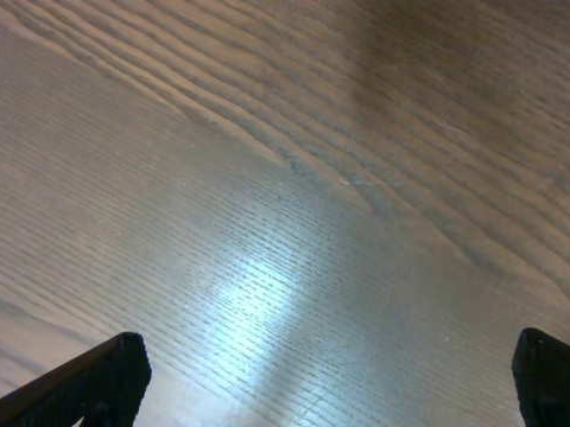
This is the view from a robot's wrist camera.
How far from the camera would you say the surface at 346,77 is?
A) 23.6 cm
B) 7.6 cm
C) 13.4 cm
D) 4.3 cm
A
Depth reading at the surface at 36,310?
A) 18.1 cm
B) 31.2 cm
B
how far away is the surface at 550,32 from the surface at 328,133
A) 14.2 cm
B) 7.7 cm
A
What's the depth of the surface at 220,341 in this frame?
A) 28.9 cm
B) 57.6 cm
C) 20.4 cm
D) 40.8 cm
A
